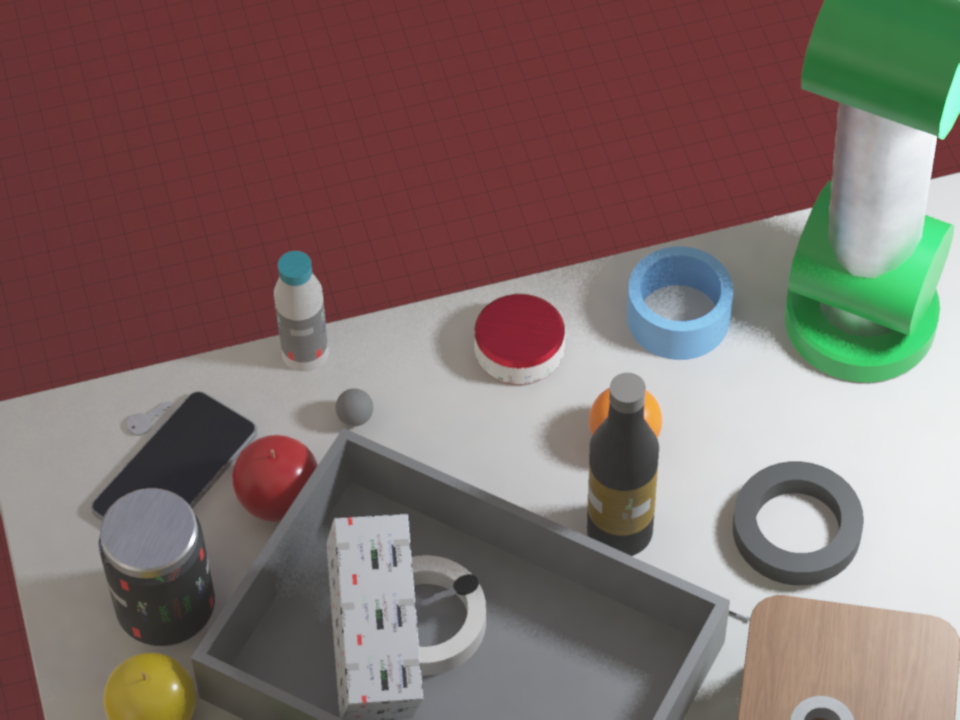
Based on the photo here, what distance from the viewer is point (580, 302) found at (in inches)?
100.73

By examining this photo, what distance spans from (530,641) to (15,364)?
132.3cm

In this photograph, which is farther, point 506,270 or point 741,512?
point 506,270

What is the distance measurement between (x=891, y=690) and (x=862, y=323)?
39.6cm

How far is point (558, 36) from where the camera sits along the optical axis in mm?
3781

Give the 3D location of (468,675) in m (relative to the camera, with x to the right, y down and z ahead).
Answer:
(-0.010, 0.274, 2.334)

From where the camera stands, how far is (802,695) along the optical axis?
222.2 centimetres

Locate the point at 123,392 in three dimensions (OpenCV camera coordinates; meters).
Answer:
(-0.333, 0.030, 2.509)

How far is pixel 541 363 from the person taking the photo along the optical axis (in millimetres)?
2482

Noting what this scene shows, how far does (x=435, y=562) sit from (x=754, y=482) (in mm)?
298

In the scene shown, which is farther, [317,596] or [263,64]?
[263,64]

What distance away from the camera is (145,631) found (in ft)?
7.651

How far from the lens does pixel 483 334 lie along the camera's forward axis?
2497 mm

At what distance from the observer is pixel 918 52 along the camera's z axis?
2.101m

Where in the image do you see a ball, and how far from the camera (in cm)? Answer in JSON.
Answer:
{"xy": [354, 407], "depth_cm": 245.7}

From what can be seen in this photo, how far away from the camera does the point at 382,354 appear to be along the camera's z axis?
2528mm

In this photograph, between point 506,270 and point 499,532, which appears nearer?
point 499,532

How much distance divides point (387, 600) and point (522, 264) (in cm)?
136.9
